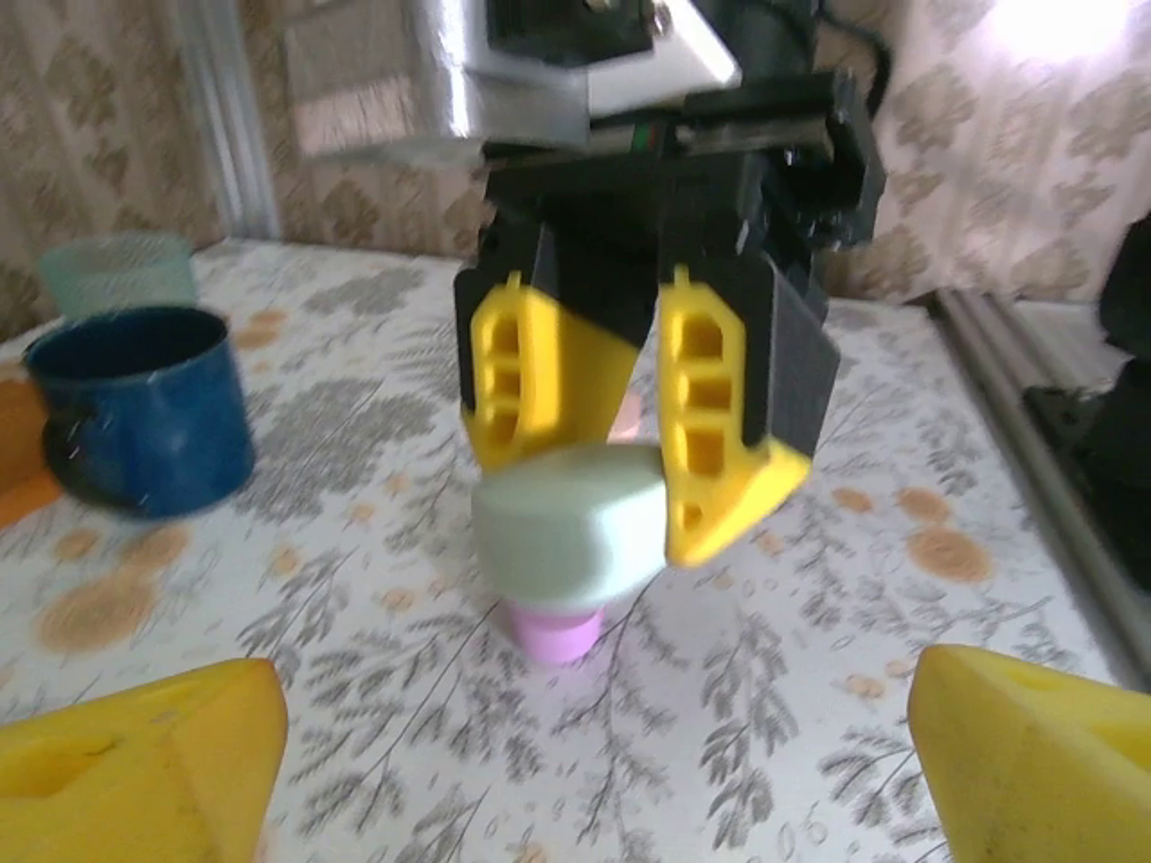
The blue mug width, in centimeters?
8.8
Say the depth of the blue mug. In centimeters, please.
32.3
